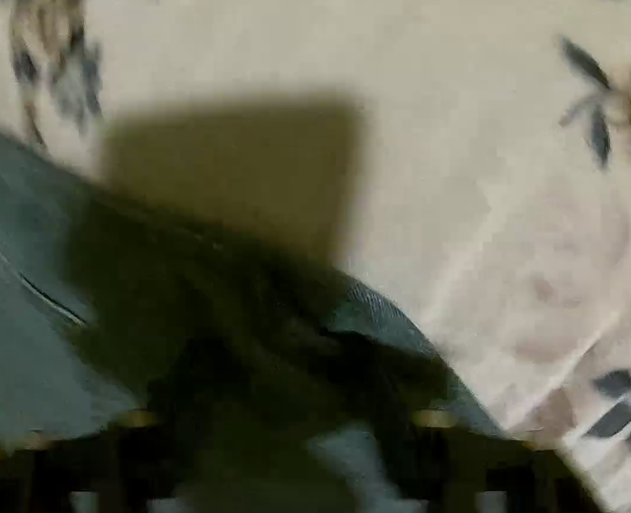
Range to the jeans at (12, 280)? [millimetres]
~161 millimetres

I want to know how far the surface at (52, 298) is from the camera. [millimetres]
~158 millimetres

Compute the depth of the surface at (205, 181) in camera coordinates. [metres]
~0.125 metres

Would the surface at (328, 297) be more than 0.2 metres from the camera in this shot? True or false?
false

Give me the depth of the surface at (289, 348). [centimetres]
~13.5 centimetres

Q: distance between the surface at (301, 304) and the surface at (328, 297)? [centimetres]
~1.1 centimetres

